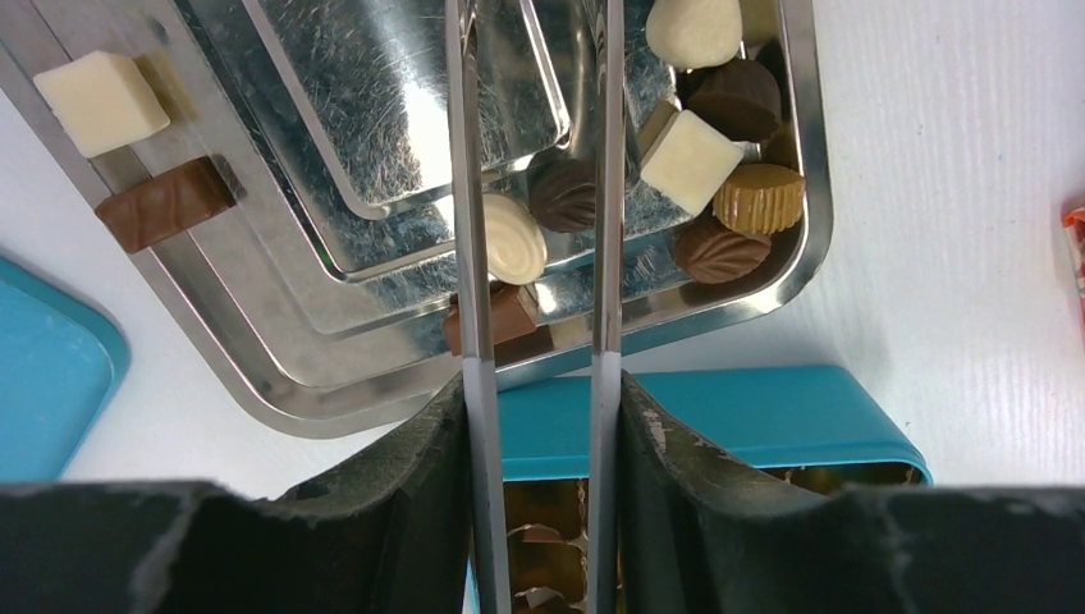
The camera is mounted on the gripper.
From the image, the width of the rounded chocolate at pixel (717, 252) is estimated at 2.1 cm.
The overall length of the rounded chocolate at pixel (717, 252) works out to 3.1 cm.
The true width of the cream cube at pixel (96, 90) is 3.0 cm.
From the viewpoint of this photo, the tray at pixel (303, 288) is 22.9 cm away.
